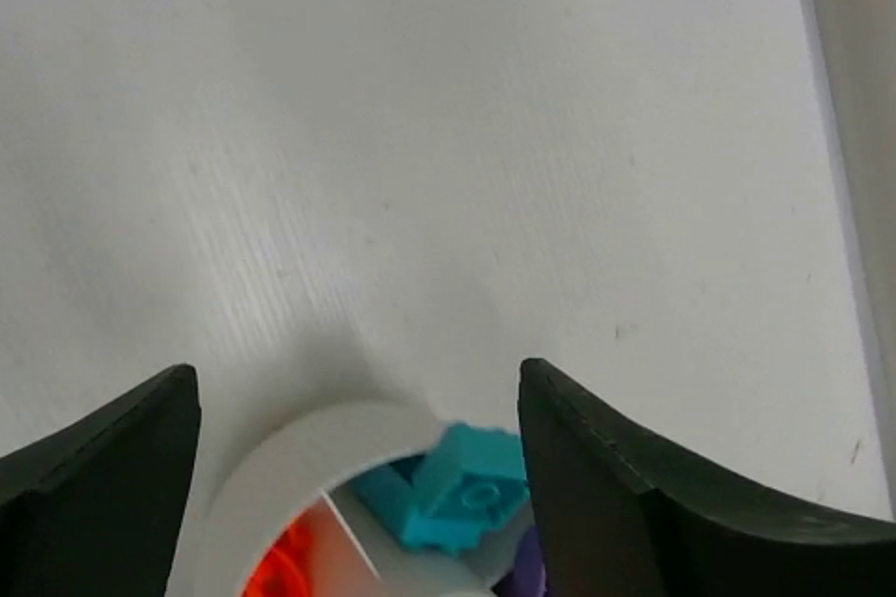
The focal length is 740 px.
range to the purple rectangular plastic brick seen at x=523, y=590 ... 264 millimetres
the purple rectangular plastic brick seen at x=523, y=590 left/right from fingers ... right 55 millimetres
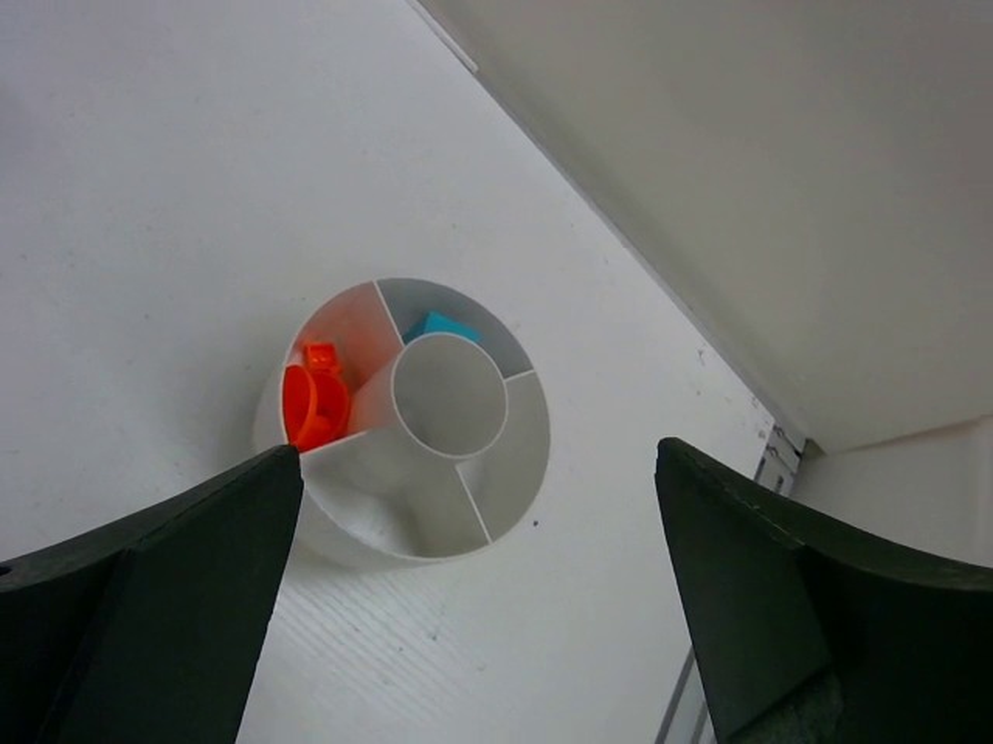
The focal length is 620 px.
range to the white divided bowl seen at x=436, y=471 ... 294 millimetres
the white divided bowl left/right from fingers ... left 25 millimetres
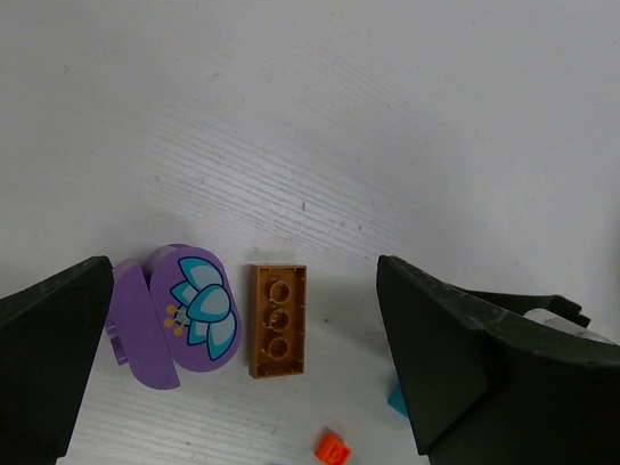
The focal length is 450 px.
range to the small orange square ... 275 millimetres
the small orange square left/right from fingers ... right 52 millimetres
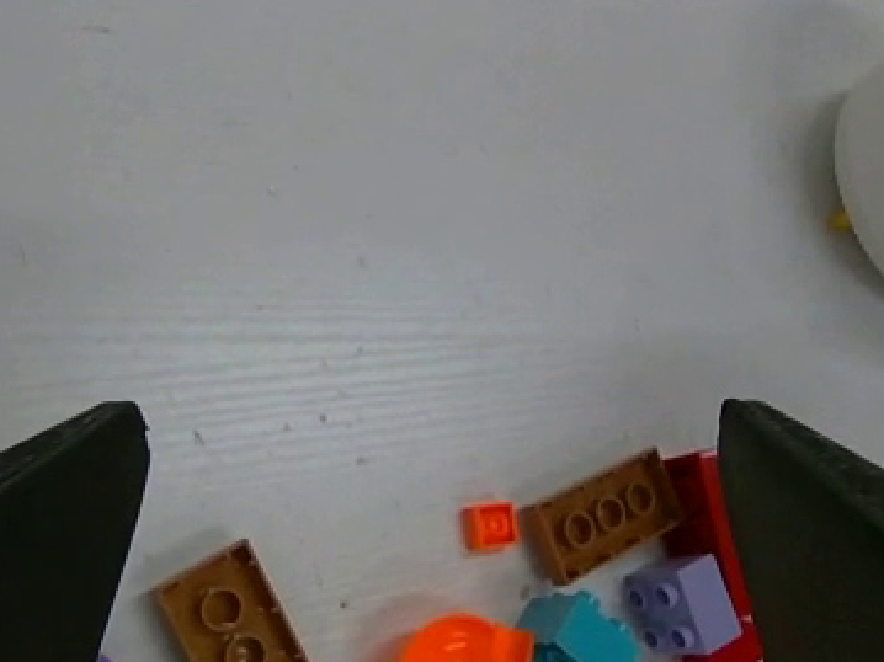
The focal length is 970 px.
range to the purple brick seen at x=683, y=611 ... 351 millimetres
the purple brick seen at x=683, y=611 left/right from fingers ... right 87 millimetres
